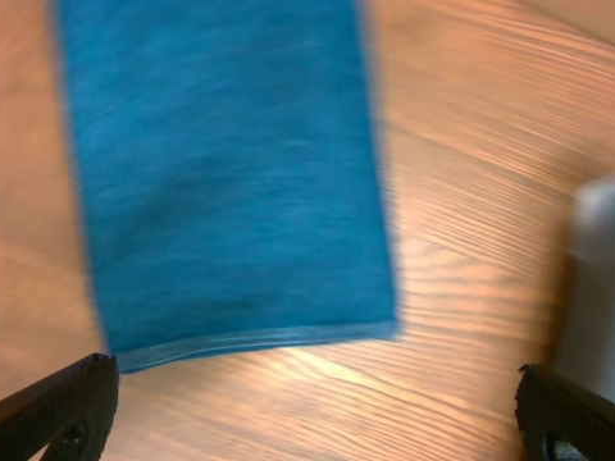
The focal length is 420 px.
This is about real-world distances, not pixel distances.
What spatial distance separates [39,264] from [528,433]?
1.126 feet

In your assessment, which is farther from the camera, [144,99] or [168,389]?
[168,389]

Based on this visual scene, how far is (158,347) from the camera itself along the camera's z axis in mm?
282

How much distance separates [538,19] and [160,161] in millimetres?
384

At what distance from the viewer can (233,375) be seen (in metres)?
0.331

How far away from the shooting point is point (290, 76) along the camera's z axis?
300mm

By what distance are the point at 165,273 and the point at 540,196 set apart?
33.5 centimetres

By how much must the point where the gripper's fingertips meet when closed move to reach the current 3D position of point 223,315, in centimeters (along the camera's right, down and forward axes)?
(-5.9, 2.5, 19.2)

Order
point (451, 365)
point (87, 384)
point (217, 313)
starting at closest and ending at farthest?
point (87, 384) → point (217, 313) → point (451, 365)

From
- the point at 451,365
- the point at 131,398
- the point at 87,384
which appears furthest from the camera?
the point at 451,365

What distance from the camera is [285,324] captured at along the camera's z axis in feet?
0.978

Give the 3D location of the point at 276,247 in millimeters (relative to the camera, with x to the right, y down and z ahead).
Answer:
(-22, 12, 293)

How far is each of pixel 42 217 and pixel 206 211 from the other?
0.458ft

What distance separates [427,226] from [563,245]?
135mm

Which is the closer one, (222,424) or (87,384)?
(87,384)

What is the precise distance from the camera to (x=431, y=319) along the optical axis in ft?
1.173

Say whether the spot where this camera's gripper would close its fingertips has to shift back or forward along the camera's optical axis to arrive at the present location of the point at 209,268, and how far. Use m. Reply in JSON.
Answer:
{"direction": "forward", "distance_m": 0.192}

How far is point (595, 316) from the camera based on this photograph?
0.334 meters

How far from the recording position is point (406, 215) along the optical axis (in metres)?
0.364

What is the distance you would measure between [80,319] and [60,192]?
0.100 meters

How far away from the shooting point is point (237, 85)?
297 millimetres

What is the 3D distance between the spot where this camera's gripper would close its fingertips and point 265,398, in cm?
26.0

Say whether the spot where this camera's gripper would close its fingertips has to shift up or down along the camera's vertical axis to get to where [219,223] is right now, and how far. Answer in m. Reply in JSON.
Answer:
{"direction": "up", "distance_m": 0.039}

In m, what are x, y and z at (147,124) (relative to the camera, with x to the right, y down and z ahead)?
(-0.112, -0.074, 0.293)

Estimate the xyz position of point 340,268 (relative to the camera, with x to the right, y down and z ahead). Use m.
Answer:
(0.023, 0.027, 0.299)

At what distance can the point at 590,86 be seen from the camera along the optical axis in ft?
1.324

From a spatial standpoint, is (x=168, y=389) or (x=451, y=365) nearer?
(x=168, y=389)
